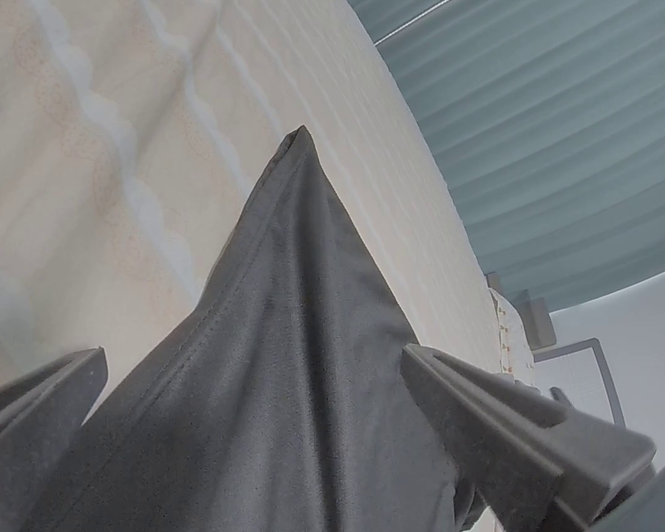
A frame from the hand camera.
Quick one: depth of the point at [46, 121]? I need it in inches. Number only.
3.3

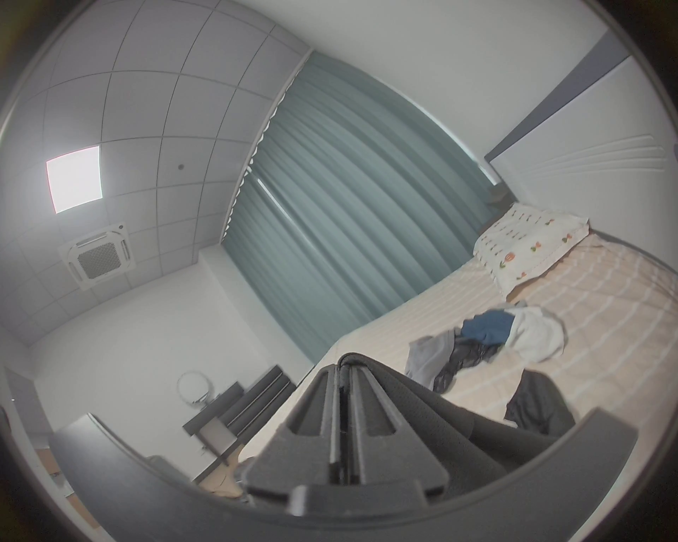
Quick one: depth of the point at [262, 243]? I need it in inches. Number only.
98.8

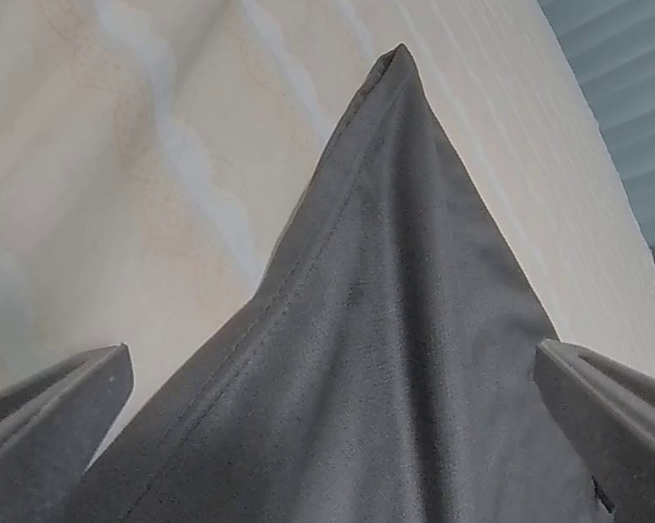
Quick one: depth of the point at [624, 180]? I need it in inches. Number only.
55.3

